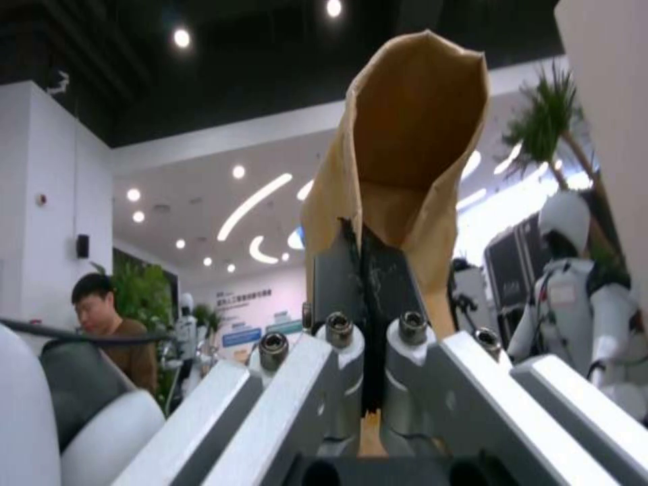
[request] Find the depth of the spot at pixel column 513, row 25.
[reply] Roughly 12.0 ft from the viewpoint.
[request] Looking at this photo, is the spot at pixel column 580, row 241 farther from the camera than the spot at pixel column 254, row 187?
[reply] No.
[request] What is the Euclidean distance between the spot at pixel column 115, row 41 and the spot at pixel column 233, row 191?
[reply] About 5.9 ft apart.
